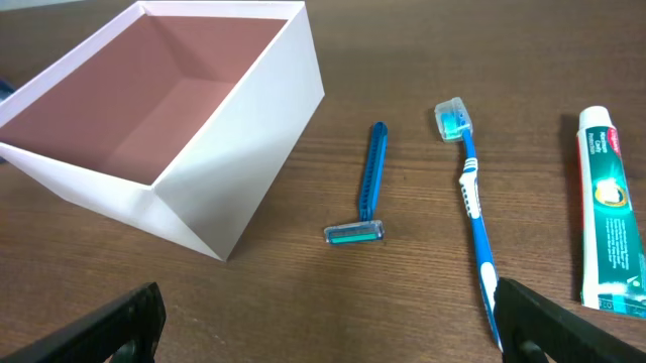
**Question:** Quick one: fingertip distance to the toothbrush seen at <451, 116>?
**Answer:** 215 mm.

**Question:** Is my end effector aligned on the blue razor seen at <364, 231> inside 30 mm? (yes/no)
**Answer:** No.

**Question:** Which way is the toothpaste tube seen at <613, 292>, left or right of the gripper jaws?
**Answer:** Right.

**Question:** How far does the hand have to reach forward to get level with the blue razor seen at <364, 231>?
**Answer:** 111 mm.

